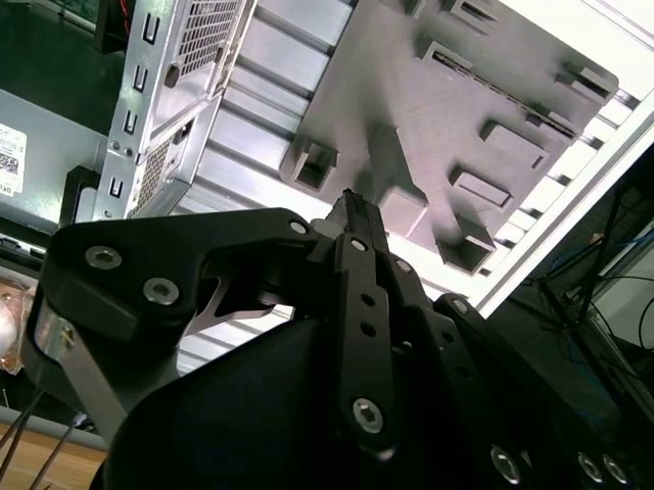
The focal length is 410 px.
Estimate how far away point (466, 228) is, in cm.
37.1
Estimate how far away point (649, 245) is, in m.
1.169
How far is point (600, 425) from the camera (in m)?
1.853
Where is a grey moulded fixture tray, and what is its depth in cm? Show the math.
Pixel: (480, 97)
Endpoints: (331, 61), (549, 170)
Span in pixels = sqrt((549 - 331)**2 + (170 - 61)**2) = 244 px
True span ~ 21.5 cm
Depth = focal length * true span / span in pixels = 410 * 21.5 / 244 = 36.1 cm
